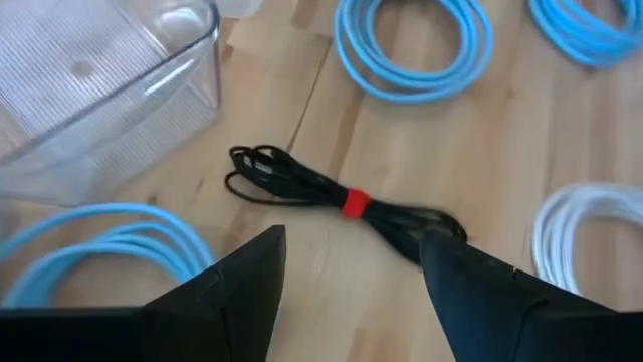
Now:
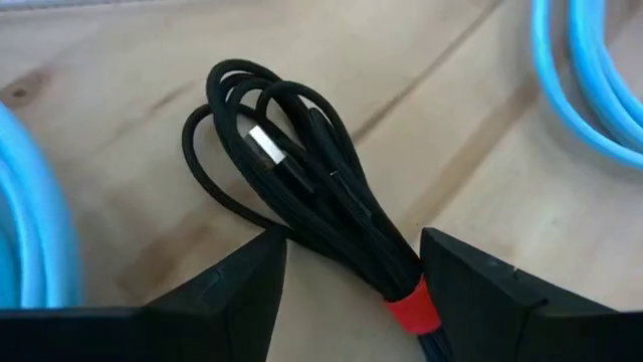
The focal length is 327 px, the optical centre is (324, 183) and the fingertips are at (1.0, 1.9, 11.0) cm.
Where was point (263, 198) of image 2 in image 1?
[268, 190]
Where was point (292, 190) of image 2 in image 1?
[281, 179]
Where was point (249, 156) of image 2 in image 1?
[259, 175]
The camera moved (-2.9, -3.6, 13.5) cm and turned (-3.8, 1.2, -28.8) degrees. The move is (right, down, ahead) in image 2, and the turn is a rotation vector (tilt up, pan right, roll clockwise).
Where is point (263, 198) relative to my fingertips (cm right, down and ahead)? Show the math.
Same point in image 1: (268, 190)
Lens distortion: small
Without the rotation = (268, 190) rotated by (3.8, -1.2, 28.8) degrees = (270, 139)
Parallax in y = 139 - 198 = -59 px
Pixels from centre = 139 - 183 = -44 px
Depth = (focal length · move down - pixels from centre · move ahead) / parallax = (327 · (-3.6) - (-44) · 13.5) / (-59) = (-1177.2 - (-594)) / (-59) = -583.2 / (-59) = 9.9 cm
Right of the camera = (x - centre x) · depth / focal length = (263 - 324) · 9.9 / 327 = -1.8 cm
Down from the camera = (y - centre y) · depth / focal length = (198 - 183) · 9.9 / 327 = 0.5 cm
From the fingertips = (right, down, depth) - fingertips = (-1.8, 0.5, 9.9) - (1.0, 1.9, 11.0) = (-2.8, -1.4, -1.1) cm
Is that point where the fingertips would close? maybe
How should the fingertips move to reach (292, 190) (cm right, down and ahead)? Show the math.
Same point in image 1: (281, 179)
Lens distortion: small
Without the rotation = (281, 179) rotated by (3.8, -1.2, 28.8) degrees = (287, 136)
Parallax in y = 136 - 190 = -54 px
Pixels from centre = 136 - 183 = -47 px
Depth = (focal length · move down - pixels from centre · move ahead) / parallax = (327 · (-3.6) - (-47) · 13.5) / (-54) = (-1177.2 - (-634.5)) / (-54) = -542.7 / (-54) = 10.1 cm
Right of the camera = (x - centre x) · depth / focal length = (292 - 324) · 10.1 / 327 = -1.0 cm
Down from the camera = (y - centre y) · depth / focal length = (190 - 183) · 10.1 / 327 = 0.2 cm
From the fingertips = (right, down, depth) - fingertips = (-1.0, 0.2, 10.1) - (1.0, 1.9, 11.0) = (-2.0, -1.7, -0.9) cm
Is that point where the fingertips would close? no
